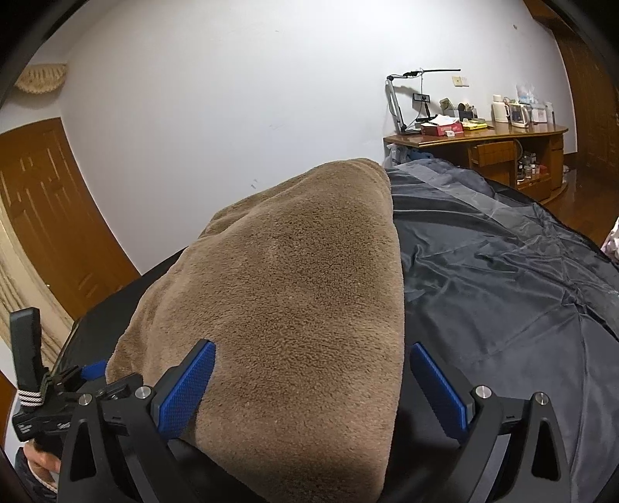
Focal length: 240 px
What's the depth to the spot at x=134, y=215? [m] No need to be exact. Answer in JSON.
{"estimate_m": 1.4}
How far back from the lens is the spot at x=303, y=164? [m] No need to be exact. Answer in JSON.
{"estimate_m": 1.5}
ok so the spot at x=434, y=302 and the spot at x=156, y=211, which one is further away from the camera in this shot
Answer in JSON.
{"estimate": "spot at x=156, y=211"}
depth from camera for the spot at x=181, y=178
[m] No need to be exact. Answer in JSON.
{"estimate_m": 1.4}
What depth does the camera see the spot at x=138, y=232 at? [m] No need to be exact. Answer in JSON.
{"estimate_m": 1.5}
Can you tell how far the spot at x=156, y=151 is from the camera? [m] No need to be exact. Answer in JSON.
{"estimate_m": 1.2}
